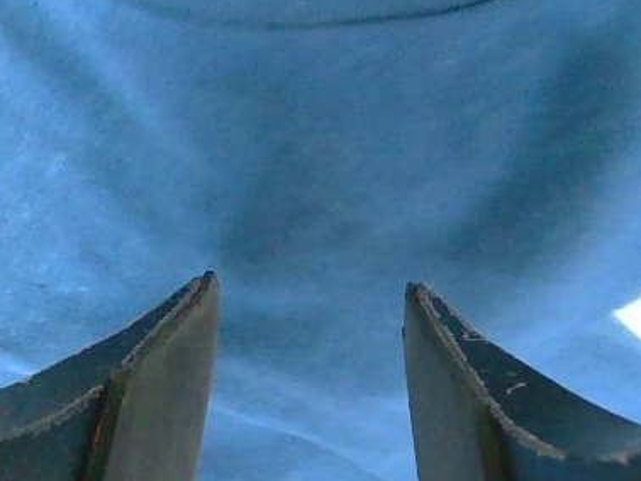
**Question:** How far back from the lens is the spot at pixel (416, 403)?
**Answer:** 132mm

**Question:** How do the spot at pixel (144, 397) and the spot at pixel (233, 38) compare, which is closer to the camera?
**Answer:** the spot at pixel (144, 397)

**Question:** Depth-wise, which is further back, the spot at pixel (553, 199) or the spot at pixel (385, 19)?
**Answer:** the spot at pixel (553, 199)

**Question:** Please estimate how far the spot at pixel (29, 451) lies from the spot at pixel (224, 112).
**Answer:** 88mm

**Question:** What distance separates the spot at pixel (29, 451) from the camera?
**Answer:** 62mm

**Question:** Work out how far the spot at pixel (224, 112) is from the camera's viewpoint.
**Answer:** 137mm

